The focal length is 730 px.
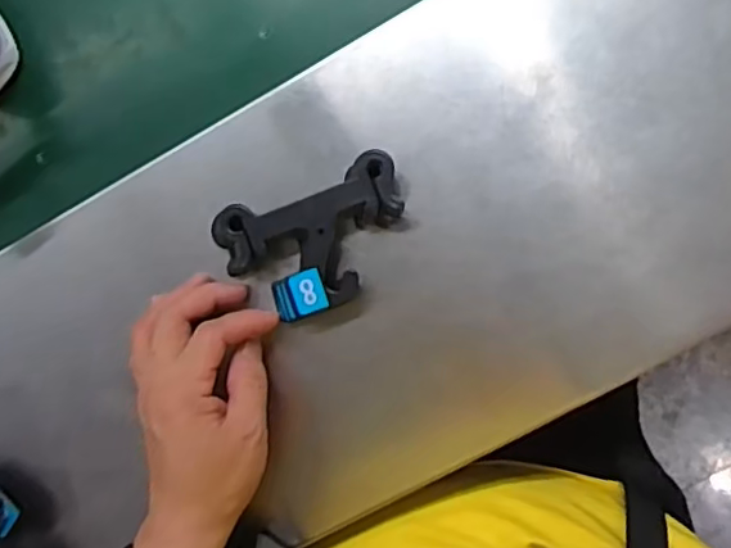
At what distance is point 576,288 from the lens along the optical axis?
0.401 meters

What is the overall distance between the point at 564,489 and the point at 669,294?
0.141m

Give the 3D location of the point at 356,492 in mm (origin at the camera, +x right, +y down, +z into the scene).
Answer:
(-5, 124, 435)

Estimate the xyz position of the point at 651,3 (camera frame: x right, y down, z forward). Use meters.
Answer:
(0.158, -0.150, 0.390)

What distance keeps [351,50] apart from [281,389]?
7.97 inches

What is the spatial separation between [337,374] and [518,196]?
145mm

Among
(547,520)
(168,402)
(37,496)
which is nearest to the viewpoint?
(168,402)

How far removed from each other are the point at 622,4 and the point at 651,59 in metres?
0.035

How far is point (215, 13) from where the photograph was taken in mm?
448

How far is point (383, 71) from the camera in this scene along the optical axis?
415 mm

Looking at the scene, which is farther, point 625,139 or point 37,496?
point 37,496

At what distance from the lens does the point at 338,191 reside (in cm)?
40.3

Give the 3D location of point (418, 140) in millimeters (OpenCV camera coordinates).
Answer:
(30, -78, 415)

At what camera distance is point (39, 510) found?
1.552ft

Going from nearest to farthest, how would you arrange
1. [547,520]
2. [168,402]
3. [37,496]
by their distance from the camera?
[168,402], [547,520], [37,496]

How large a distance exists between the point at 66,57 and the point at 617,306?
374mm

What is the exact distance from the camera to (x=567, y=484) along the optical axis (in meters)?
0.456

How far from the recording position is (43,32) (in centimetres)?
46.8

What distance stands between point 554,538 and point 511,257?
0.515 feet

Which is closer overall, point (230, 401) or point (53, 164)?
point (230, 401)

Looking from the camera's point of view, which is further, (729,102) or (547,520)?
(547,520)

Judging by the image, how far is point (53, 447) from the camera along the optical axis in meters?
0.465

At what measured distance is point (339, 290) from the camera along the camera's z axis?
0.405m
